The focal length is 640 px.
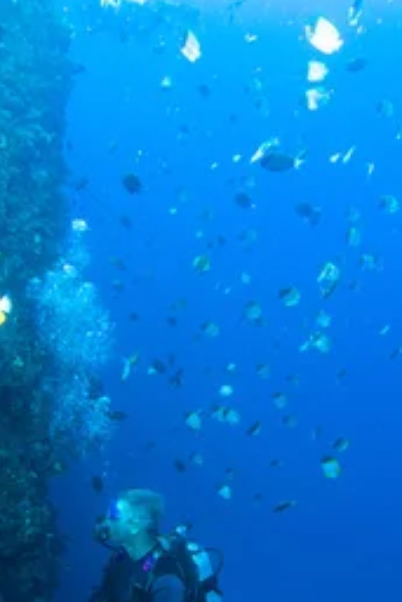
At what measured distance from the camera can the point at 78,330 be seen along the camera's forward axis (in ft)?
47.2

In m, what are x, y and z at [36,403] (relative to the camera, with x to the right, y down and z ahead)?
(-2.63, 1.66, 9.97)

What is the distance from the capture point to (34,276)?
1146cm

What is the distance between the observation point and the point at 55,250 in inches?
504

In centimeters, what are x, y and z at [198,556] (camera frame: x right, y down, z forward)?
(-2, 245, 586)

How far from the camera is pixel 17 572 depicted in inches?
318

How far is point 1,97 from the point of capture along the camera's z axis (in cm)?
1217

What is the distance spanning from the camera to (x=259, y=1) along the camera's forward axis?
1754 inches

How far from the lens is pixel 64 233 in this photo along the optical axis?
44.8ft

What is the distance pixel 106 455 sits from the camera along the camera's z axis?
39.4 metres

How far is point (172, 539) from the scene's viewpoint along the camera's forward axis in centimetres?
551

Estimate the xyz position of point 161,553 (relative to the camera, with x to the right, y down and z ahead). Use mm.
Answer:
(-343, 2193, 5273)
